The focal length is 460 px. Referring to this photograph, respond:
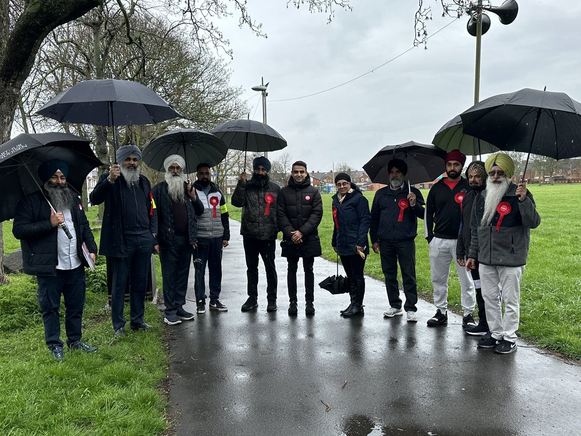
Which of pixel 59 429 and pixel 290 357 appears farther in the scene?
pixel 290 357

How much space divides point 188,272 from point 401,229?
9.79 ft

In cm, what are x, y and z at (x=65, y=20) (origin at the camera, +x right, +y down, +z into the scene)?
(-293, -257, 592)

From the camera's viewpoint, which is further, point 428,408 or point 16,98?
point 16,98

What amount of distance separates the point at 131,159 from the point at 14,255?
4751mm

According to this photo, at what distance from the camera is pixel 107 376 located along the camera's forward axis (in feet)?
13.3

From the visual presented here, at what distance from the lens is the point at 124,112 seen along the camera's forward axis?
218 inches

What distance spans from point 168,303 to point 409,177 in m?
3.74

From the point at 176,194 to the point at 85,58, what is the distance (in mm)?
9306

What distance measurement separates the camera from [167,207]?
603 cm

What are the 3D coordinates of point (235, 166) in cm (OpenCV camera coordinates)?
(-607, -570, 5034)

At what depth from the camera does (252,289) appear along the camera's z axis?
6793 mm

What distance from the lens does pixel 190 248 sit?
249 inches

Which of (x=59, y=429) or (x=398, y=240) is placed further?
(x=398, y=240)

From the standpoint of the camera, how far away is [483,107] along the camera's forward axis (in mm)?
4496

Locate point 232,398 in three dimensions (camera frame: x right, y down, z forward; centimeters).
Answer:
(-49, 151, 382)

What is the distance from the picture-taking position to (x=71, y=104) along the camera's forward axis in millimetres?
5316

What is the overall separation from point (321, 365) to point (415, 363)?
94 cm

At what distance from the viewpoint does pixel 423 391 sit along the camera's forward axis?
12.8 feet

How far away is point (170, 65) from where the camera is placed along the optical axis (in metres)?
15.7

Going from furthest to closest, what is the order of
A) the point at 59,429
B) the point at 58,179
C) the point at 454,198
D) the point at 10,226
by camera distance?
1. the point at 10,226
2. the point at 454,198
3. the point at 58,179
4. the point at 59,429

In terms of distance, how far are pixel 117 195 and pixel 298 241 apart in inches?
97.1

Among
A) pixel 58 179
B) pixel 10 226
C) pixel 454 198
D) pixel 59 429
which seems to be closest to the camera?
pixel 59 429
